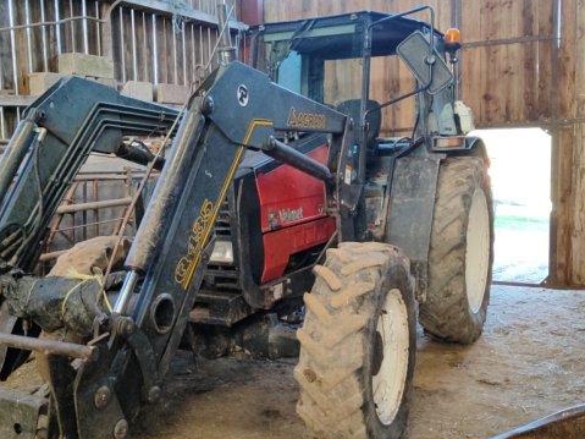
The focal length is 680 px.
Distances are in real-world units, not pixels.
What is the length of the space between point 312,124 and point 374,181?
1432 mm

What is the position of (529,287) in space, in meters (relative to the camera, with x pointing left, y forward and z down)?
(-2.74, 8.10, 0.80)

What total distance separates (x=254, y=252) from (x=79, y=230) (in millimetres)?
3111

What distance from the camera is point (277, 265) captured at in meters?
4.10

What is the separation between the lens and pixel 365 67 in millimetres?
4461

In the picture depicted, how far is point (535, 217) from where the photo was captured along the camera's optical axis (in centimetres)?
1449

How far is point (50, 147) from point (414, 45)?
8.99 feet

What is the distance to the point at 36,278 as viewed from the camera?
9.79ft

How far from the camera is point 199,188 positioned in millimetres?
3022

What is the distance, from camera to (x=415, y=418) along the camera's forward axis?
4.01 metres

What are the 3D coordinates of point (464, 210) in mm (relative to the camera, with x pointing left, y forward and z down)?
(-1202, 4870, -58)

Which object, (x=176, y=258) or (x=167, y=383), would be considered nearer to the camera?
(x=176, y=258)

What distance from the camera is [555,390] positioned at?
14.9ft

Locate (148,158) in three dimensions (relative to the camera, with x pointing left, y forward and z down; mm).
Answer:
(845, 3935, -357)

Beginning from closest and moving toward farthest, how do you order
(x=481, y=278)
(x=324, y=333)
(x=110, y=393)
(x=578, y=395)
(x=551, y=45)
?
1. (x=110, y=393)
2. (x=324, y=333)
3. (x=578, y=395)
4. (x=481, y=278)
5. (x=551, y=45)

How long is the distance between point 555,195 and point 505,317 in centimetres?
226

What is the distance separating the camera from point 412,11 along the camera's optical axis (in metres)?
4.38

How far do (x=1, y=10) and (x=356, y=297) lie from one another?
193 inches

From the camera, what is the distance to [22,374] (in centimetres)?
482

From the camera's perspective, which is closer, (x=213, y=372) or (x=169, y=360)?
(x=169, y=360)

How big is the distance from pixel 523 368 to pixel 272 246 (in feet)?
7.24

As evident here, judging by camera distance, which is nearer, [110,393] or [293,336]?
[110,393]

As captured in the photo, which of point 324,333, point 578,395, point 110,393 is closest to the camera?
point 110,393
